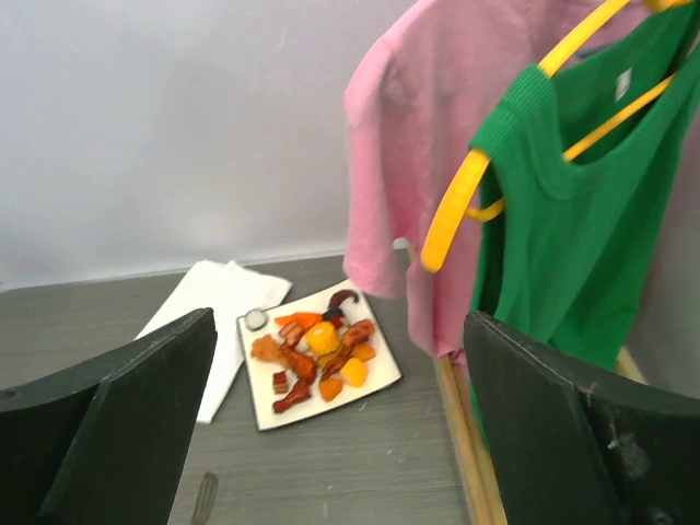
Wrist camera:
lens-to-spot at pixel (568, 446) distance (centimetres) = 8
lens-to-food at (319, 356) distance (centimetres) = 64
lens-to-spot at pixel (493, 361) distance (centimetres) = 12
lens-to-shirts at (569, 219) distance (centimetres) = 30
